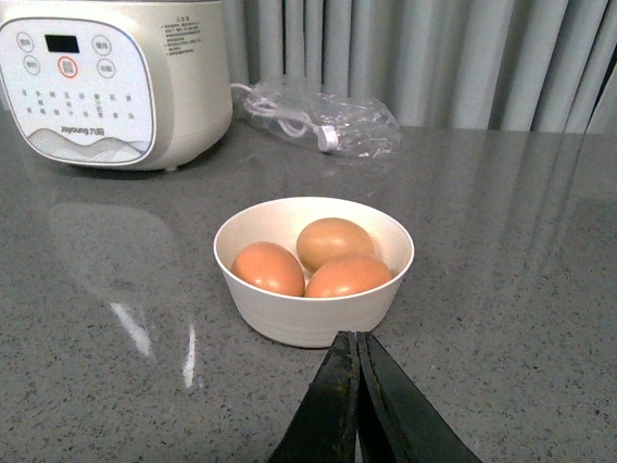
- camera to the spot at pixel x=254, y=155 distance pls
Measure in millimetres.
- 534 millimetres.
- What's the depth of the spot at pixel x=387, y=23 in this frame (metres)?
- 0.625 metres.
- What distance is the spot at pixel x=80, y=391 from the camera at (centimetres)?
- 21.6 centimetres.
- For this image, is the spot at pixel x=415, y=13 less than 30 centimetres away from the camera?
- No.
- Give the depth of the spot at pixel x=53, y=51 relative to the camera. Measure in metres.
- 0.384 metres.
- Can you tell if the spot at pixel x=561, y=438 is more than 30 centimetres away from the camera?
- No.
